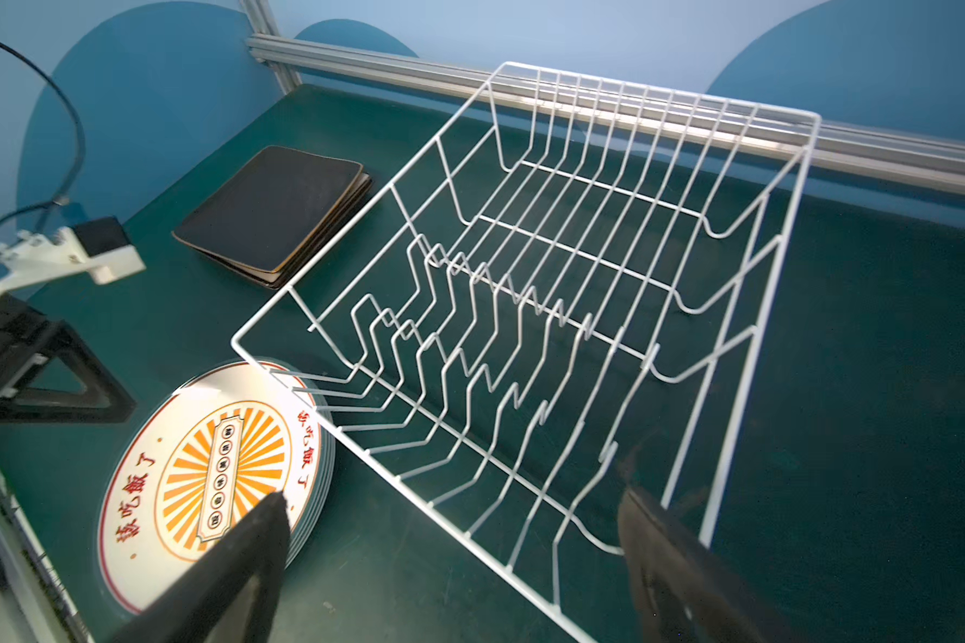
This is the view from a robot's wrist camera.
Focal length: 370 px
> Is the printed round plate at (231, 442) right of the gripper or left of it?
left
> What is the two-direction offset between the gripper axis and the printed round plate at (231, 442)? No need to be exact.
left by 0.21 metres, down by 0.19 metres
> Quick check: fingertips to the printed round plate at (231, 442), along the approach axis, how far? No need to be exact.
0.20 metres
